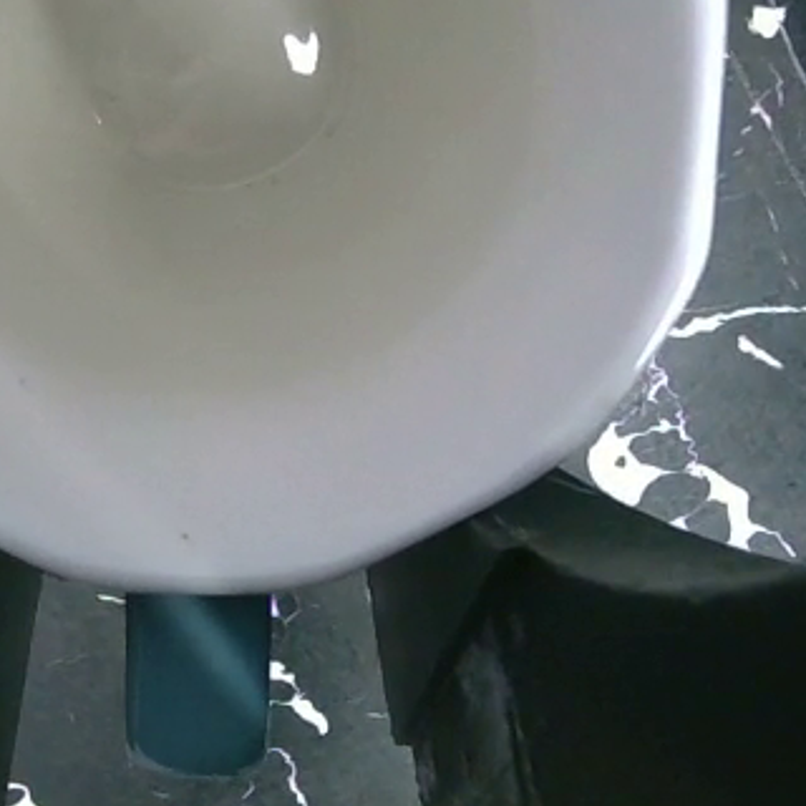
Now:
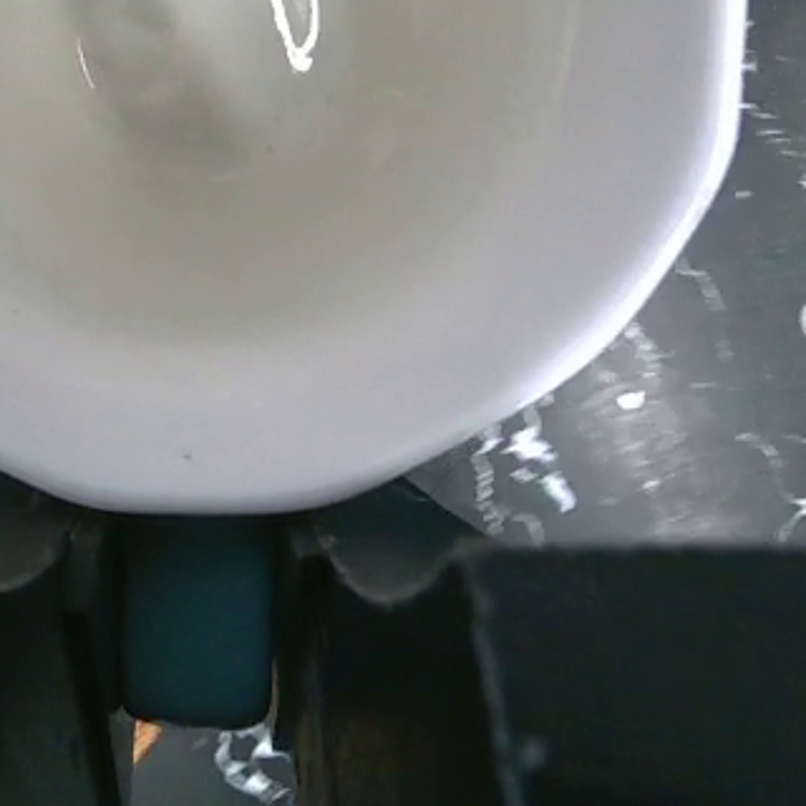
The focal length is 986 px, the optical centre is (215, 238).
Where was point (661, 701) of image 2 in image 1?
on the gripper
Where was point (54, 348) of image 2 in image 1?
moved
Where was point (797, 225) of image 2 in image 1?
hidden
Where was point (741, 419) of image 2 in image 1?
hidden
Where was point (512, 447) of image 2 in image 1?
hidden
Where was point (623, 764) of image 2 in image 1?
on the gripper
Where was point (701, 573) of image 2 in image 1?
on the gripper
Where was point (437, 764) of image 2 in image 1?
on the gripper
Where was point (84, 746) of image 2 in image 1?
on the gripper
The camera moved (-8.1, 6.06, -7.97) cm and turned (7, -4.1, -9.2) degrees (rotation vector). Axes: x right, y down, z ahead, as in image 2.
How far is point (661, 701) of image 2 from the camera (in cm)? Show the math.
Match in image 1: it moves with the camera, so can't triangulate
Depth by eye ≈ 3.0 cm
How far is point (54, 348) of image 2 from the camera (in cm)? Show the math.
Match in image 1: it moved, so can't triangulate
Depth by eye ≈ 8.6 cm
